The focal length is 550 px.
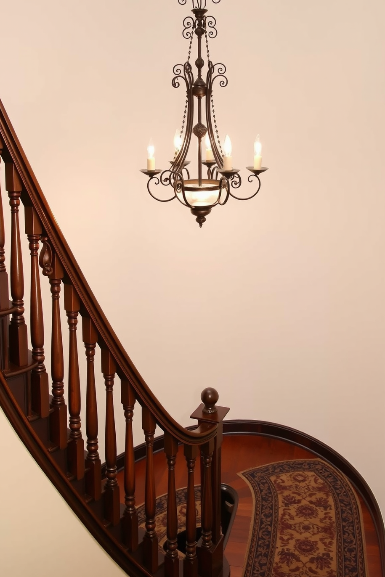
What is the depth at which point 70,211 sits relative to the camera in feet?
12.2

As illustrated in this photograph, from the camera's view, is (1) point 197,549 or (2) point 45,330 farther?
(2) point 45,330

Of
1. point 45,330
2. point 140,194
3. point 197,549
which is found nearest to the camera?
point 197,549

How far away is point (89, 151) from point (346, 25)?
1983mm

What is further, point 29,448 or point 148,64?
point 148,64

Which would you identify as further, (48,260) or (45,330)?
(45,330)

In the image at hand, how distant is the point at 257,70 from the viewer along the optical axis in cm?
414

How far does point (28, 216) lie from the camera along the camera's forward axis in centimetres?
187

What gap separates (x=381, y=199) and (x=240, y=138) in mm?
1171

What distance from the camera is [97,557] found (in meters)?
2.21

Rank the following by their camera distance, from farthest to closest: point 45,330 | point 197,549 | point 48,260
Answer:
1. point 45,330
2. point 197,549
3. point 48,260

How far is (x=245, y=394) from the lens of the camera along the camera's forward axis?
4.66 meters

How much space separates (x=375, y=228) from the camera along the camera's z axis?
153 inches

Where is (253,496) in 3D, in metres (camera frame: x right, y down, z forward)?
(0.42, 1.42, 3.79)

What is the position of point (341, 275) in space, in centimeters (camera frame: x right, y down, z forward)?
(111, -10, 409)

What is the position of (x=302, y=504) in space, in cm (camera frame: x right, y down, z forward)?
(73, 143, 366)

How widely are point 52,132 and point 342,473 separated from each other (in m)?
3.16

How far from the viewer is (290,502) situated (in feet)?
12.1

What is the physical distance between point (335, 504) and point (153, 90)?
10.5 feet

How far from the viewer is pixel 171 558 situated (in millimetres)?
2452

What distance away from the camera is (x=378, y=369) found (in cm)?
397

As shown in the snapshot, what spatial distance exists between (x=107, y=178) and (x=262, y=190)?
3.94 ft

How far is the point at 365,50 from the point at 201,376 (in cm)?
276
